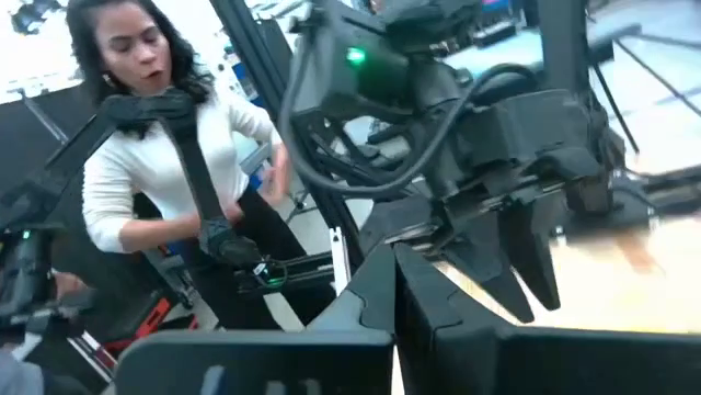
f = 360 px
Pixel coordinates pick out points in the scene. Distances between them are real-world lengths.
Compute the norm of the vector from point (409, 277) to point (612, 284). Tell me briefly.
Point (409, 277) and point (612, 284) are 442 mm apart.
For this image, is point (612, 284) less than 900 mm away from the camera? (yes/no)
Yes
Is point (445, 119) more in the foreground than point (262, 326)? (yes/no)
Yes
